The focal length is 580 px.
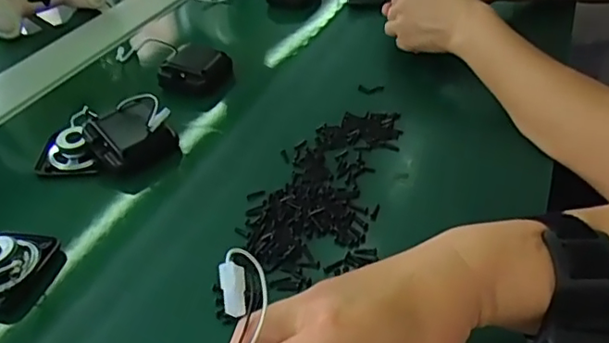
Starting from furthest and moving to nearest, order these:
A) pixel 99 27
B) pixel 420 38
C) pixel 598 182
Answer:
pixel 99 27
pixel 420 38
pixel 598 182

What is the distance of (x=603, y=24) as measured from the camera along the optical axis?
123.7 cm

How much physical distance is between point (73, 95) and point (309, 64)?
0.407 metres

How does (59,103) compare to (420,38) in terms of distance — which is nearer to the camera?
(420,38)

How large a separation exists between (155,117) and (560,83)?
0.357 metres

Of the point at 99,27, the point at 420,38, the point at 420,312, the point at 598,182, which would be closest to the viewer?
the point at 420,312

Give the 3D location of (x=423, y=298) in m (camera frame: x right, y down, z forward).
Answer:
(0.057, 0.061, 0.280)

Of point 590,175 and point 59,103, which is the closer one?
point 590,175

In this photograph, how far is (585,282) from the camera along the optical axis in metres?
0.285

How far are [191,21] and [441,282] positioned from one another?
104.0cm

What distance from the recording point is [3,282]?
1.381 feet

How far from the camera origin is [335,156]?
1.722 feet

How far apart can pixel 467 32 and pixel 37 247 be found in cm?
42.7

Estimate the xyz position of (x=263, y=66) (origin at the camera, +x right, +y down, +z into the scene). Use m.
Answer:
(-0.081, -0.206, 1.136)

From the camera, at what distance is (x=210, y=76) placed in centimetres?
64.4

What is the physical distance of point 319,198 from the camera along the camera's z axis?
0.470m

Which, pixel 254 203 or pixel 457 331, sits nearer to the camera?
pixel 457 331

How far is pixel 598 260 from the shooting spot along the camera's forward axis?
0.947 ft

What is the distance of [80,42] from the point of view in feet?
2.792

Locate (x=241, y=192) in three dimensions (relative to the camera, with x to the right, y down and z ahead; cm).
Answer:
(-5.3, 1.7, 48.6)

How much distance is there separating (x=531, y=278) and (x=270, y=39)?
0.875 metres

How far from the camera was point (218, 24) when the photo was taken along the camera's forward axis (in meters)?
1.218

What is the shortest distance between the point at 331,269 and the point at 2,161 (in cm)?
68.9
